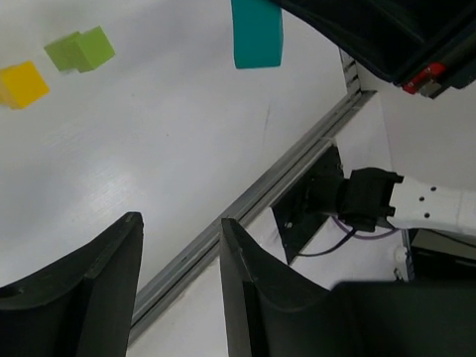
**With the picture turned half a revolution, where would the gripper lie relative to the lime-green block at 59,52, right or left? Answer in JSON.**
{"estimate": "left"}

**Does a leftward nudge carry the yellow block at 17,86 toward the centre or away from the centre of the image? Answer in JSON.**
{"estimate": "away from the centre"}

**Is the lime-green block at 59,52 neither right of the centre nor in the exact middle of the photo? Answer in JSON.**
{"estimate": "yes"}

